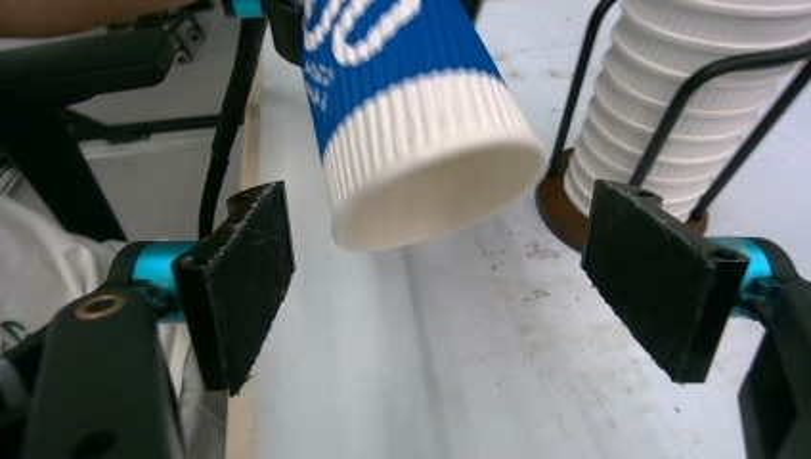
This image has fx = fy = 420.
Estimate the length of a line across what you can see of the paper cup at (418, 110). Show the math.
Actual size ≈ 5.5 cm
Edge pixels: (316, 130), (509, 94)
Apparent size = sqrt((509 - 316)^2 + (130 - 94)^2) = 196 px
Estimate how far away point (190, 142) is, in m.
1.349
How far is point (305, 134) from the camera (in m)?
0.350
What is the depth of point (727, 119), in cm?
19.0
